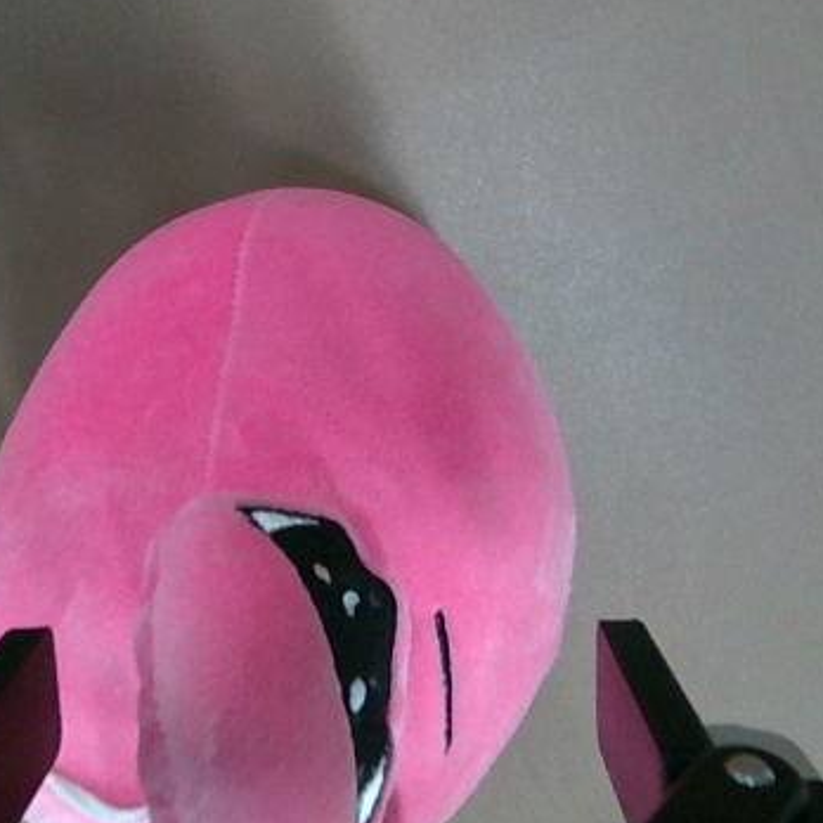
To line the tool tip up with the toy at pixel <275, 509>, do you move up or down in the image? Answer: Up, in the image.
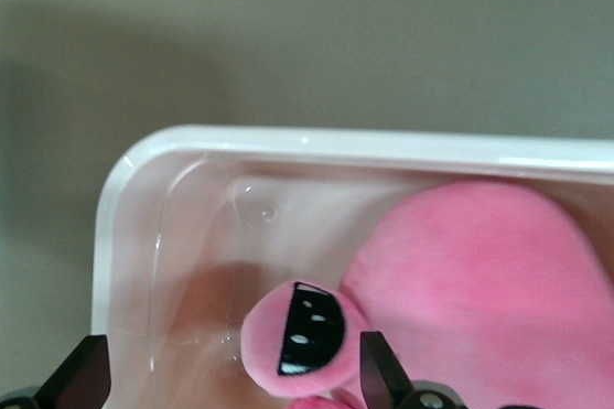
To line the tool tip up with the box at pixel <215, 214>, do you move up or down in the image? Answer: Up, in the image.
